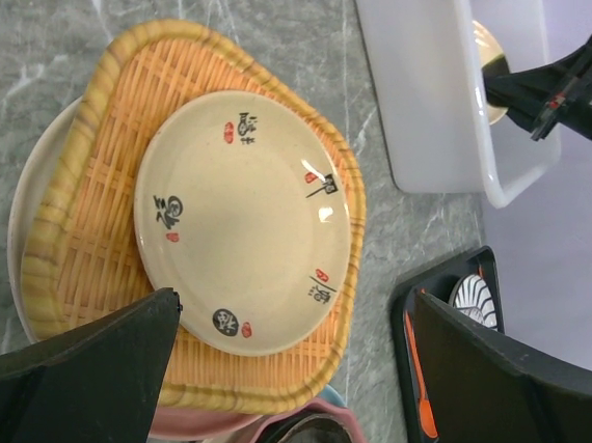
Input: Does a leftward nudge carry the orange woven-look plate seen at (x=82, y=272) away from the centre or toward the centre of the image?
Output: away from the centre
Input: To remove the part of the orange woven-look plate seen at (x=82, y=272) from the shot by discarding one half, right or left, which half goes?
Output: left
